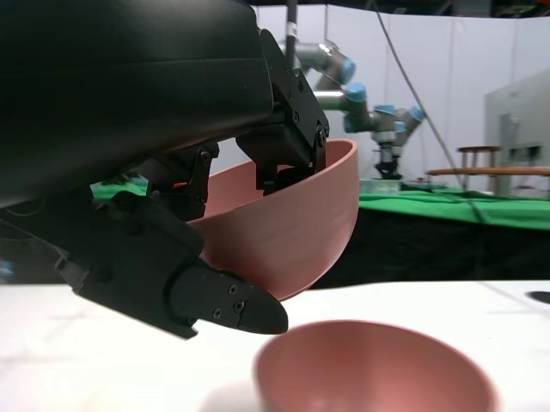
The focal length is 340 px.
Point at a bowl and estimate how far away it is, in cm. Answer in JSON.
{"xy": [340, 365], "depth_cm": 24.0}
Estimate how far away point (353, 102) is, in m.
1.27
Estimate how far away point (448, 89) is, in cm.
216.6
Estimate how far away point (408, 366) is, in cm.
22.9
